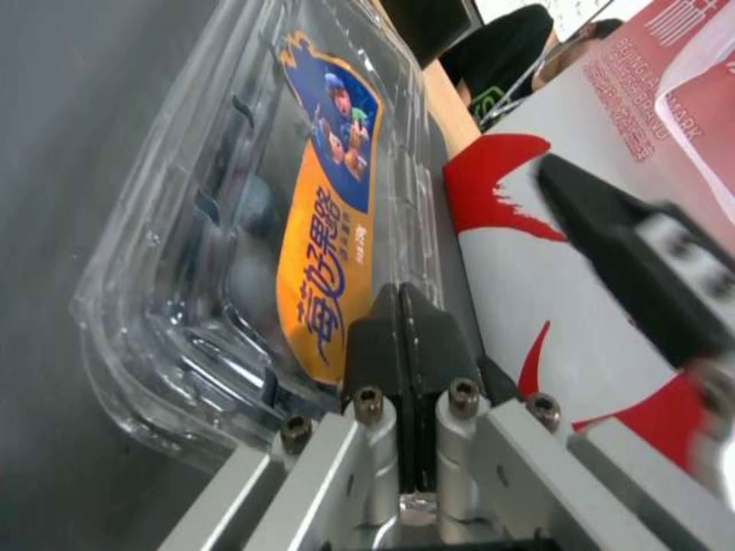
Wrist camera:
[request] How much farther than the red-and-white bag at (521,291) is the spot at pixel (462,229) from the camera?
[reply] I'd say 5.8 cm.
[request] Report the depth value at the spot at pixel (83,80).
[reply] Approximately 10.1 cm.
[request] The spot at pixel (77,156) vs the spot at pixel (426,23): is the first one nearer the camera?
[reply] yes
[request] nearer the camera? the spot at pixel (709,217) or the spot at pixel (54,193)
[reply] The spot at pixel (54,193) is closer.
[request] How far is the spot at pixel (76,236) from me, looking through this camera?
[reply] About 8.7 cm from the camera.
